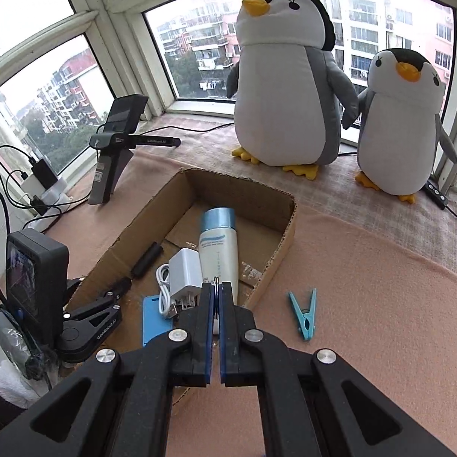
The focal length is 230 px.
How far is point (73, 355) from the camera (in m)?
0.15
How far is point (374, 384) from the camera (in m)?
0.15
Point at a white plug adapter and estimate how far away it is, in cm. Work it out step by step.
Location: (184, 269)
Edge pixels: (168, 280), (202, 276)
Span in the image = sqrt((202 - 168)^2 + (280 - 276)^2) = 34 px
Real span: about 3.7 cm
Distance from the camera = focal length * real span / span in the image = 230 * 3.7 / 34 = 25.0 cm
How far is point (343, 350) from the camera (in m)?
0.19
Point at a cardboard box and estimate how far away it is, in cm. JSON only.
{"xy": [169, 220], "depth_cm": 32.0}
